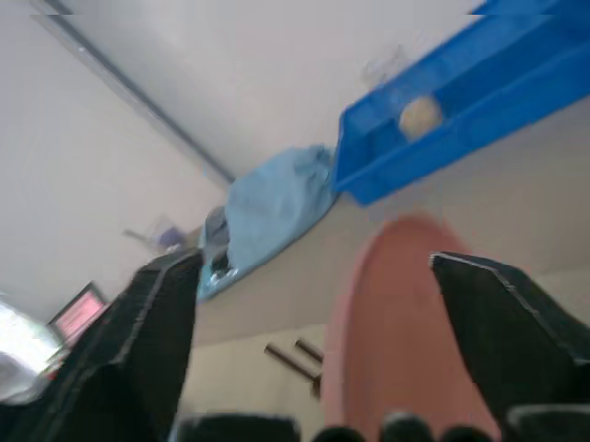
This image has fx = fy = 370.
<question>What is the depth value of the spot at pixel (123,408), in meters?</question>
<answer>The spot at pixel (123,408) sits about 0.061 meters away.</answer>
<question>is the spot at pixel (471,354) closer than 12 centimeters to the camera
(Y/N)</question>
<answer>Y</answer>
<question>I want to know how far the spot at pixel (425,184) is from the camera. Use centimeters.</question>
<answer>The camera is 46.2 centimeters from the spot at pixel (425,184).</answer>
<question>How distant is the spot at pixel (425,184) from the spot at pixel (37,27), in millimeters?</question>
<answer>Straight line: 929 millimeters.</answer>
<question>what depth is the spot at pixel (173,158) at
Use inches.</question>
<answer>Its depth is about 41.1 inches.</answer>
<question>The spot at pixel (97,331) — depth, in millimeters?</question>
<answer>Around 62 millimeters.</answer>
